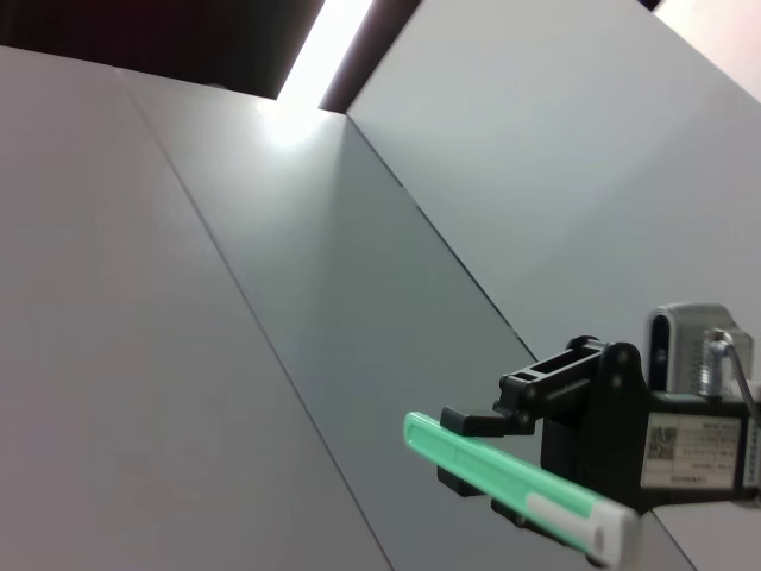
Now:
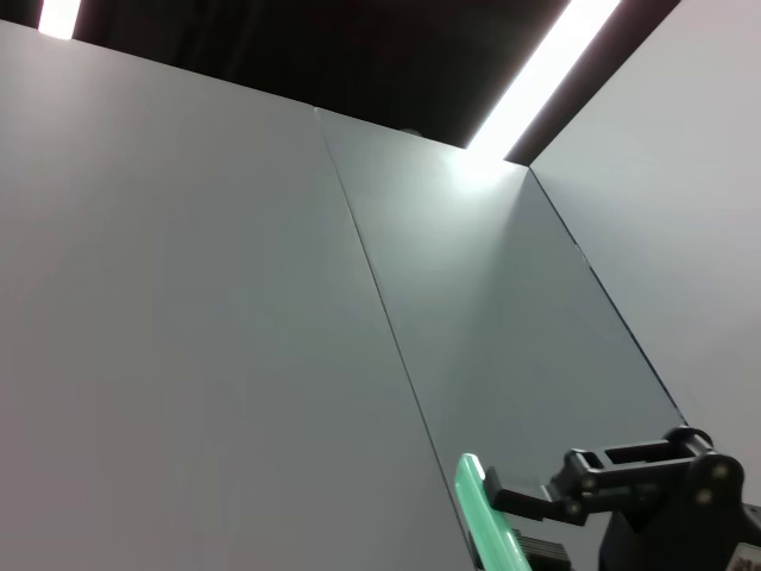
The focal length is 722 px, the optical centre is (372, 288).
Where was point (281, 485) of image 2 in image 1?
[152, 469]
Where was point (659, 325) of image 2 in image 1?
[485, 253]
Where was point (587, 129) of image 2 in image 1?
[397, 72]
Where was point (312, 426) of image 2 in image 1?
[174, 403]
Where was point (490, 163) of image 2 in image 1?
[306, 112]
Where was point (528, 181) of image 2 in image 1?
[348, 129]
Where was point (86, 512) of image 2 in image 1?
out of view
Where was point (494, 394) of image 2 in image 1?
[348, 341]
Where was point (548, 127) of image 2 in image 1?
[353, 72]
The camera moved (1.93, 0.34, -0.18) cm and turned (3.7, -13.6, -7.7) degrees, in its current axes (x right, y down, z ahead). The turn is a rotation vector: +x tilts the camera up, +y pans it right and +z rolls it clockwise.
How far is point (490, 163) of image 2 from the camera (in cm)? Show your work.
Same point in image 1: (306, 112)
Lens distortion: small
With the camera's turn undone = (306, 112) rotated by (-3.7, 13.6, 7.7) degrees = (499, 164)
Parallax in x = 499 - 490 = 9 px, too small to triangulate
Depth by eye ≈ 113.4 cm
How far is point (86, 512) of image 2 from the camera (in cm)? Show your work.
Same point in image 1: out of view, so can't triangulate
Depth by eye ≈ 48.0 cm
